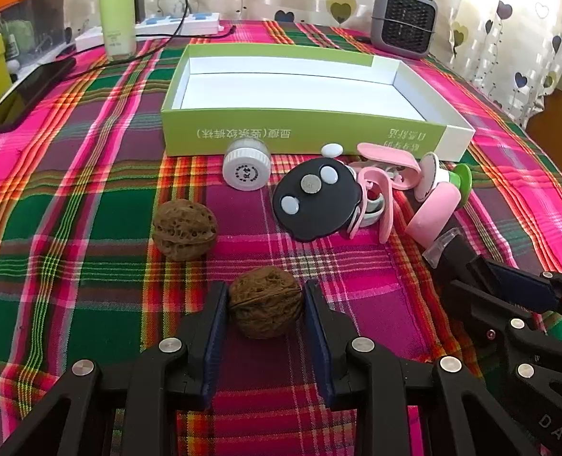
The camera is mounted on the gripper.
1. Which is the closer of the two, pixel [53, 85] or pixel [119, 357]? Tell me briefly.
Looking at pixel [53, 85] and pixel [119, 357], the camera sits closer to pixel [119, 357].
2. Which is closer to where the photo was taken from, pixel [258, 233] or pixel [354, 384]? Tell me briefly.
Of pixel [258, 233] and pixel [354, 384], the lower depth value goes to pixel [354, 384].
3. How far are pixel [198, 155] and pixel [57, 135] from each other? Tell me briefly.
A string stretched from pixel [198, 155] to pixel [57, 135] would measure 142 mm.
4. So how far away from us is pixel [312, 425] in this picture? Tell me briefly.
The camera is separated from pixel [312, 425] by 96 mm.
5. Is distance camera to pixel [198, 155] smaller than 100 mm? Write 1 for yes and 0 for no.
0
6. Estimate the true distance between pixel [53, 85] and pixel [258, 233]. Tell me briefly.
Pixel [258, 233] lies at a distance from pixel [53, 85] of about 326 mm.
